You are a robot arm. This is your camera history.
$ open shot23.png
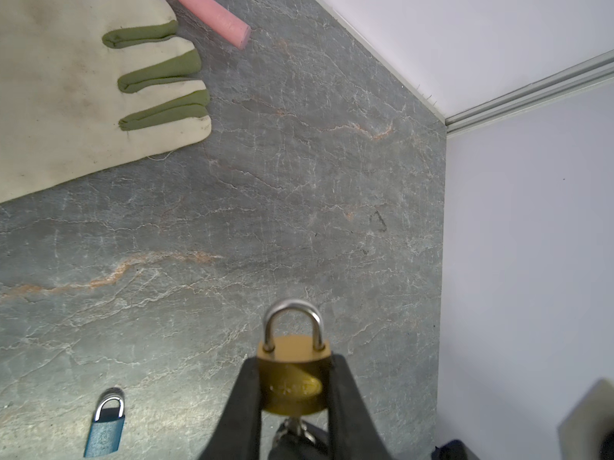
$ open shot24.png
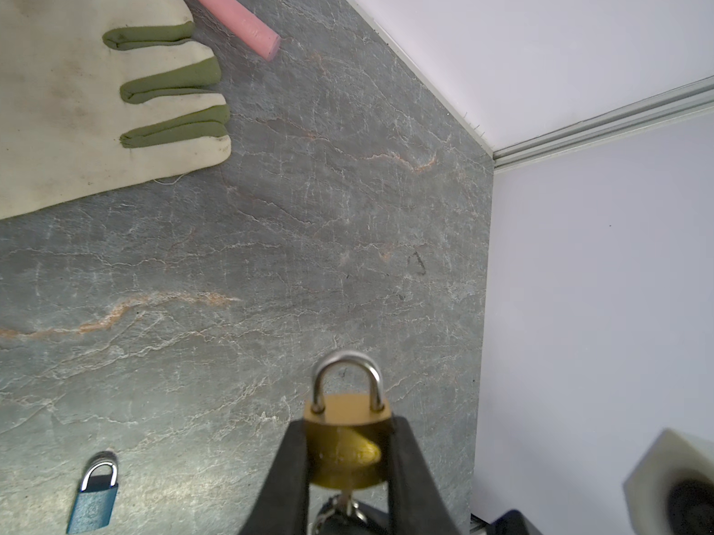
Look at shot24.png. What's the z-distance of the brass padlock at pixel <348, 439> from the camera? 8.1 cm
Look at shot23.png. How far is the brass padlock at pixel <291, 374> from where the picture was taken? 8.1 cm
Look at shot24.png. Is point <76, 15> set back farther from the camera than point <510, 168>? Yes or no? no
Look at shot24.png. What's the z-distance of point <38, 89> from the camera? 20.1 cm
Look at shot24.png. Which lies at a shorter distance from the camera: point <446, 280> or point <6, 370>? point <6, 370>
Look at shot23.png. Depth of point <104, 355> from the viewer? 21.8 cm
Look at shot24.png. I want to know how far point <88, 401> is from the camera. 21.8 cm
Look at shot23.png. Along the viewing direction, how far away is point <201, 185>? 28.0 cm
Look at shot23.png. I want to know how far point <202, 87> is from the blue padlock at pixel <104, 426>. 31.5 cm
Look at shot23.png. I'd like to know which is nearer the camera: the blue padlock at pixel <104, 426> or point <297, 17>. the blue padlock at pixel <104, 426>
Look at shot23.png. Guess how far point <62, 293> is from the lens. 20.3 cm
